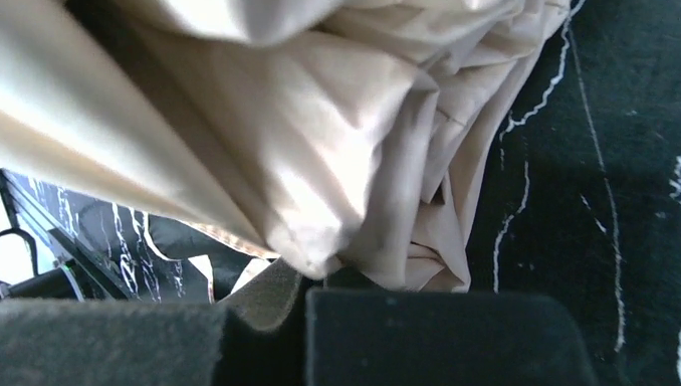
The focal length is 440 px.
depth of the surface at (x=673, y=141) - 80 mm.
the surface at (x=489, y=248) distance from viewpoint - 115 mm.
distance camera to the surface at (x=234, y=296) - 84 mm.
the surface at (x=285, y=298) distance to camera - 81 mm.
point-to-point distance the surface at (x=320, y=103)–the surface at (x=449, y=14) - 30 mm.
the surface at (x=154, y=205) to the surface at (x=489, y=248) dist - 83 mm.
